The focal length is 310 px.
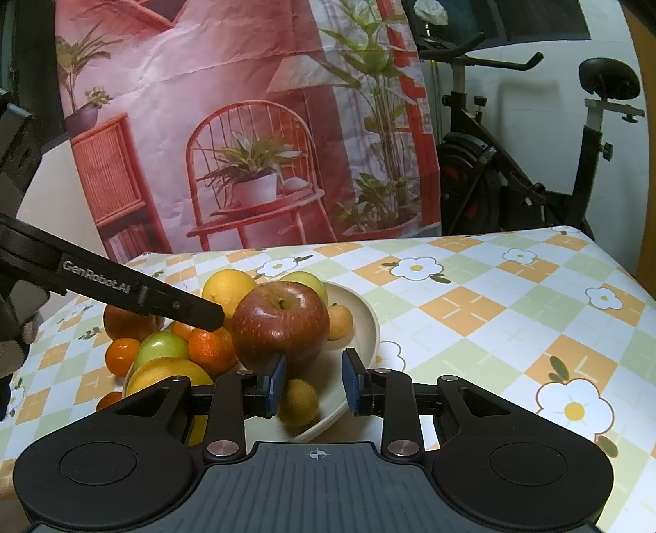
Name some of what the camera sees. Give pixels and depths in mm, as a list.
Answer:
- bowl (364,324): 215 mm
- orange mandarin (211,349): 203 mm

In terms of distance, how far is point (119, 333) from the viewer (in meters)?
0.26

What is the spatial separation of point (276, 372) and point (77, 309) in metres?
0.53

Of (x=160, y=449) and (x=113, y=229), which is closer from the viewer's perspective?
(x=160, y=449)

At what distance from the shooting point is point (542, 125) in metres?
0.84

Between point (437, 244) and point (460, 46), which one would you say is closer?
point (437, 244)

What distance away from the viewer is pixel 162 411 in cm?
6.7

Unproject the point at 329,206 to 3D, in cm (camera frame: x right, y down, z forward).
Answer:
(5.2, -27.7, 101.5)

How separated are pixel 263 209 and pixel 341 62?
1.895 ft

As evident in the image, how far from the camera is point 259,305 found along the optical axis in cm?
18.2

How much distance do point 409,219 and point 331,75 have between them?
0.62m

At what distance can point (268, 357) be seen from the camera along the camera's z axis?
0.558 feet

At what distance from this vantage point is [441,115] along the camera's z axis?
41.54 inches

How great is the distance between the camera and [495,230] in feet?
3.45

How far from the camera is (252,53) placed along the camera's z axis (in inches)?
28.41

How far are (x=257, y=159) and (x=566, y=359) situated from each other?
91.2 cm

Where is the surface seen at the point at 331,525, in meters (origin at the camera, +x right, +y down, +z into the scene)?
(0.003, 0.037, 0.038)

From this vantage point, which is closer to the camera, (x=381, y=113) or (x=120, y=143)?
(x=120, y=143)
